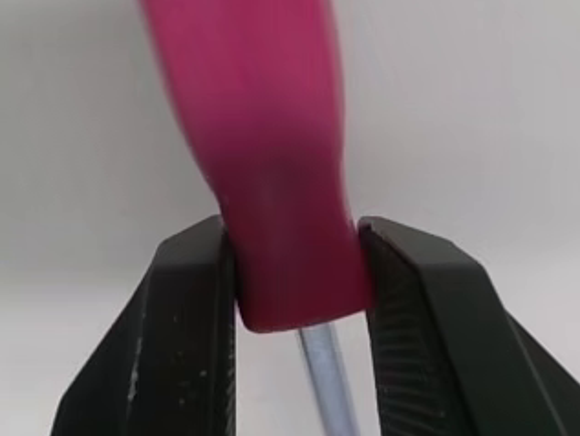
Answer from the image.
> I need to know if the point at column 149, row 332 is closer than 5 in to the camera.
Yes.
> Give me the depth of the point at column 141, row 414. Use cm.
6.3
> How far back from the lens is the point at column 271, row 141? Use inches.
3.2
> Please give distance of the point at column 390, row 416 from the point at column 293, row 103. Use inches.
1.5
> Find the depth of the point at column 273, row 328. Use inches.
3.5
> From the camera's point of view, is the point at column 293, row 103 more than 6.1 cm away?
Yes.
